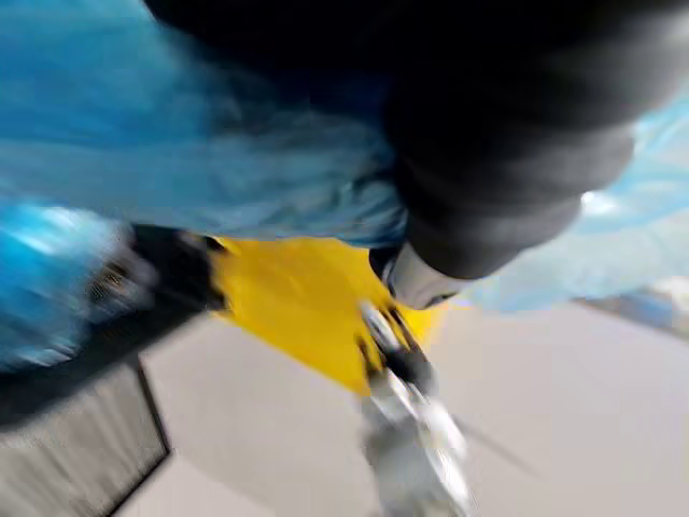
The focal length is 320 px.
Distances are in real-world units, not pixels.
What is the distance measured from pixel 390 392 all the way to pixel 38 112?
0.247 metres

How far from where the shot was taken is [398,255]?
0.102 metres

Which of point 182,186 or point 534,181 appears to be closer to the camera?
point 534,181

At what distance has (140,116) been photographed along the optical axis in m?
0.072

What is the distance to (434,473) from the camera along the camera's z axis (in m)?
0.215

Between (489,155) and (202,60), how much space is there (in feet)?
0.199

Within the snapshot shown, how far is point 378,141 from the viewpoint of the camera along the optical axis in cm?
7.9

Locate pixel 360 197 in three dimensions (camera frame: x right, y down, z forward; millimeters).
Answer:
(2, -19, 89)

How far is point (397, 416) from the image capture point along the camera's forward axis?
0.809ft

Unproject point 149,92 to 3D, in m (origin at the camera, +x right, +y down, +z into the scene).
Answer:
(-0.044, -0.038, 0.070)

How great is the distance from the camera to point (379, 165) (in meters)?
0.083

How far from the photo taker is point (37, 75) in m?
0.066

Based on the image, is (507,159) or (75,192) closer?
(507,159)

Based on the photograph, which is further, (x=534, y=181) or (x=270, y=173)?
(x=270, y=173)

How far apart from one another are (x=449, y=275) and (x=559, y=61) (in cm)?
5.2

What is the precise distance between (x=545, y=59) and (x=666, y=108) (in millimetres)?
147

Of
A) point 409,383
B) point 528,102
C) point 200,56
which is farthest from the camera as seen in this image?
point 409,383

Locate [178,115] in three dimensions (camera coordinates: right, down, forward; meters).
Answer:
(-0.039, -0.034, 0.072)

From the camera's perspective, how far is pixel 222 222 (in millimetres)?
93

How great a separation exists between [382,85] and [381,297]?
31.5 cm

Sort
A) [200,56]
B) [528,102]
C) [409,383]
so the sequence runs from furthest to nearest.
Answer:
[409,383]
[200,56]
[528,102]

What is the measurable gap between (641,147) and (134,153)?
0.196 metres

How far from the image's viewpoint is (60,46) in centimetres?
6.5
